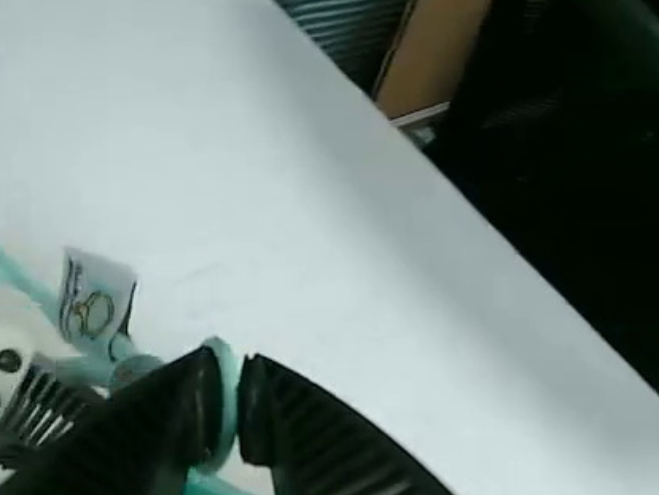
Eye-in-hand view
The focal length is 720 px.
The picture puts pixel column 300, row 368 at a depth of 428 mm.
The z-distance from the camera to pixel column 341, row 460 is 105 mm.
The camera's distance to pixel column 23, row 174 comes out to 432 mm.
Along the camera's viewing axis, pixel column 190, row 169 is 488 mm out.
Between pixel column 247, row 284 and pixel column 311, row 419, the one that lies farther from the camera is pixel column 247, row 284.
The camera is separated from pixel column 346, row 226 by 516 mm.
